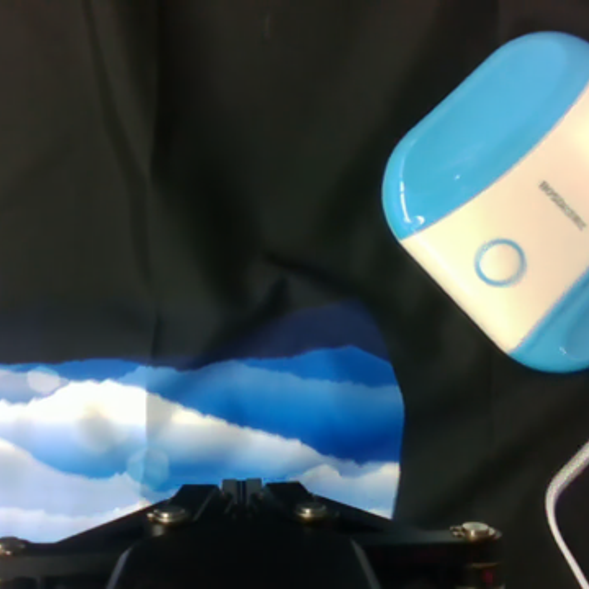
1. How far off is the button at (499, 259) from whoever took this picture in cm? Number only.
40.9
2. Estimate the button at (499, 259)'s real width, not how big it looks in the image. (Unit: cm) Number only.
2.5
